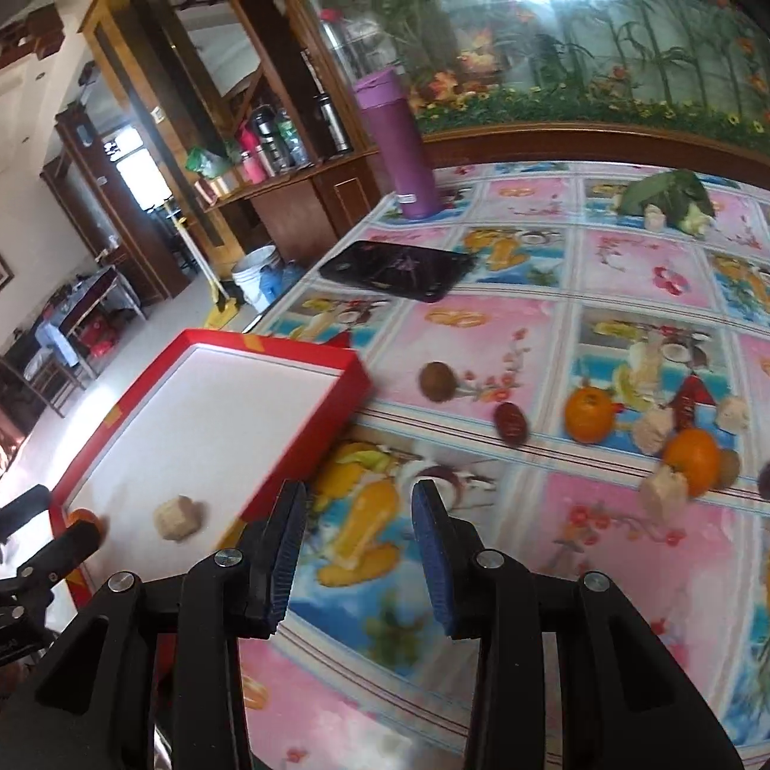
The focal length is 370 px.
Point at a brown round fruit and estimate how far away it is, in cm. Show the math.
Position in the image: (438, 381)
Edge pixels: (438, 362), (438, 402)
Span in the image = 402 - 362 = 40 px
True span ≈ 2.6 cm
Depth = focal length × true span / span in the image = 370 × 2.6 / 40 = 24.1 cm
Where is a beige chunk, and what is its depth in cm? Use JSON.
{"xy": [177, 517], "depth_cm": 20.1}
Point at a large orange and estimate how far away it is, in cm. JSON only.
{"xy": [589, 410], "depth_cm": 16.1}
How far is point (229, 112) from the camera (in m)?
1.597
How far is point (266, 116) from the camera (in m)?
1.367
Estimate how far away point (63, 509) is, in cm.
28.8
